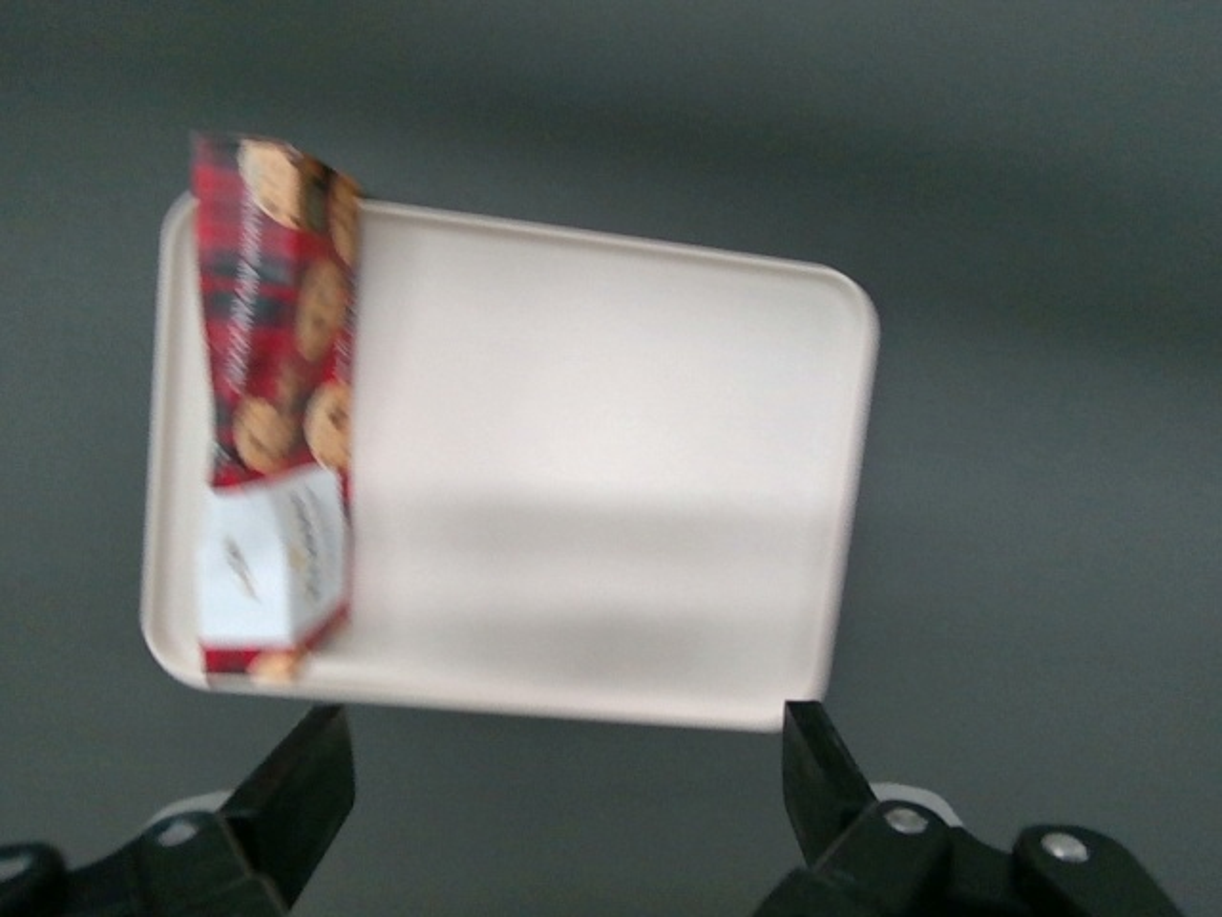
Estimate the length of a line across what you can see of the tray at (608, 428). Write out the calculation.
Physical size ≈ 26.4 cm
Edges: (489, 709), (523, 223)
Size in the image = sqrt((523 - 489)^2 + (709 - 223)^2) = 487 px
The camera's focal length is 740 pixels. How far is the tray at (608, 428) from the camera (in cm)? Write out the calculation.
Distance = focal length * physical size / size in the image = 740 * 26.4 / 487 = 40.1 cm
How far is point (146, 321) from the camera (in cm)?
38.4
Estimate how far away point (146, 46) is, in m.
0.370
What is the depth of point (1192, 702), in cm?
44.4
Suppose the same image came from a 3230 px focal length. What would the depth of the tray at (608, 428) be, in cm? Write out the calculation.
Distance = focal length * physical size / size in the image = 3230 * 26.4 / 487 = 175.1 cm
